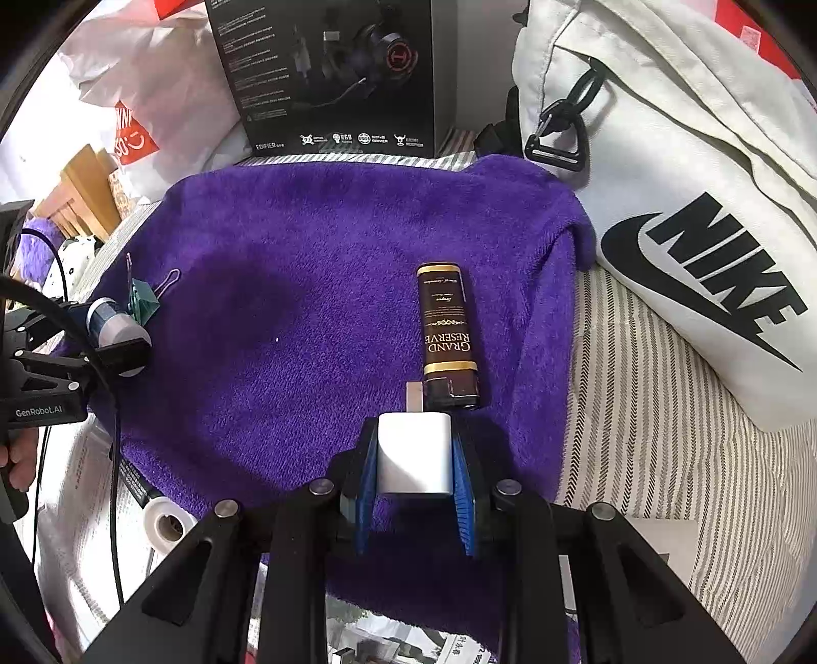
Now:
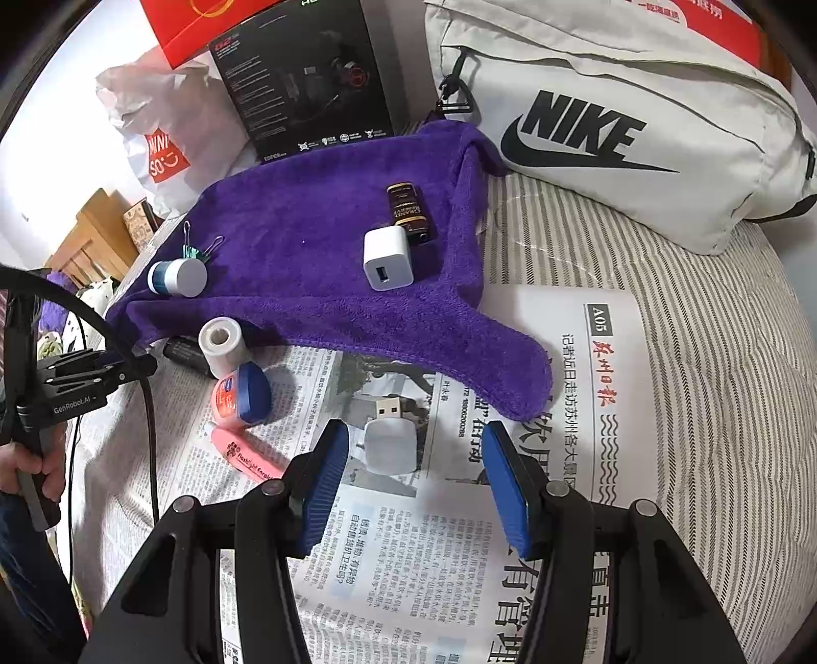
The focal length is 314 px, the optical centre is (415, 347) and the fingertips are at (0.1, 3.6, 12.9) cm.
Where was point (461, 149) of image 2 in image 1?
[550, 234]
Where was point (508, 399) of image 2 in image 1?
out of view
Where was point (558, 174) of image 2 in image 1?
[668, 307]
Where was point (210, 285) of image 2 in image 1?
[152, 359]
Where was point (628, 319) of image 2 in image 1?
[681, 567]
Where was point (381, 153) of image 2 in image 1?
[416, 193]
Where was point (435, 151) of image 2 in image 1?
[501, 211]
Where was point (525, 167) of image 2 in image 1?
[623, 276]
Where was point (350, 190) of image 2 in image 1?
[360, 242]
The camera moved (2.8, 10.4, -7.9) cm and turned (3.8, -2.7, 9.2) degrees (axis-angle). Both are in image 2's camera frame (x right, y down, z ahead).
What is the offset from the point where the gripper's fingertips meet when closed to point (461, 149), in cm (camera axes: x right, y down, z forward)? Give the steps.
Match in image 1: (550, 234)
Lens distortion: large, but it has little effect on this depth
Without the rotation = (550, 234) rotated by (-3.8, 2.7, -9.2) degrees = (546, 234)
Disparity in x = 546 - 461 = 85 px
Pixels from centre = 546 - 415 = 131 px
Depth = (focal length * move right - pixels from centre * move ahead) / disparity = (314 * 2.8 - 131 * (-7.9)) / 85 = (879.2 - (-1034.9)) / 85 = 1914.1 / 85 = 22.5 cm
Right of the camera ~ 3.8 cm
Down from the camera ~ -16.6 cm
From the fingertips = (right, down, depth) - fingertips = (3.8, -16.6, 22.5) - (0.1, 3.6, 12.9) = (3.7, -20.2, 9.6) cm
If I closed now, would that point be between the fingertips? no
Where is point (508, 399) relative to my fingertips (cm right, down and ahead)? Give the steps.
Match in image 1: out of view, so can't triangulate
Depth ~ 13.4 cm
Right of the camera ~ 4.1 cm
Down from the camera ~ 2.3 cm
From the fingertips = (right, down, depth) - fingertips = (4.1, 2.3, 13.4) - (0.1, 3.6, 12.9) = (4.0, -1.3, 0.5) cm
If I closed now, would that point be between the fingertips? maybe
